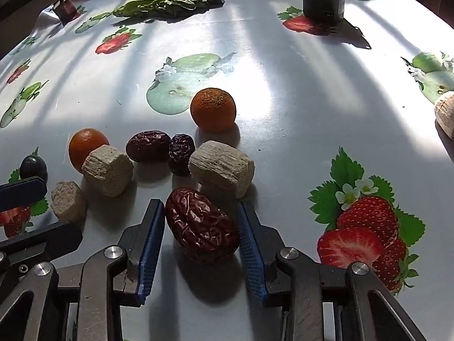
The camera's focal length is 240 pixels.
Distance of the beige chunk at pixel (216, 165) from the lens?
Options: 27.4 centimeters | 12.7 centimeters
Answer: 12.7 centimeters
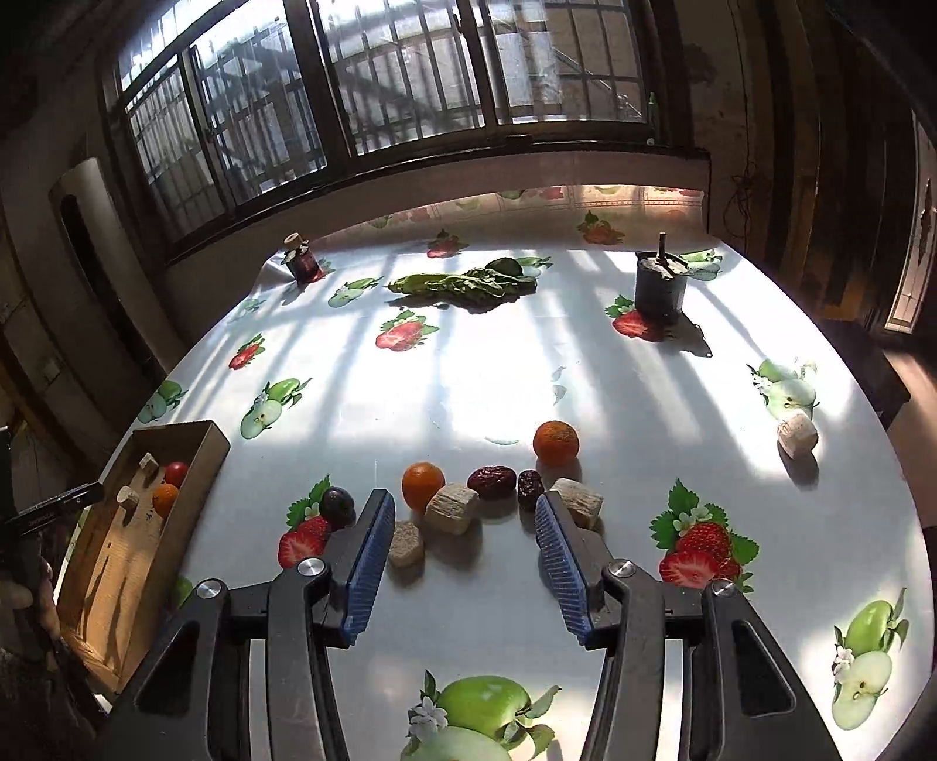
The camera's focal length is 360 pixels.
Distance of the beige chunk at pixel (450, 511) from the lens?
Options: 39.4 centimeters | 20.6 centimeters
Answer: 20.6 centimeters
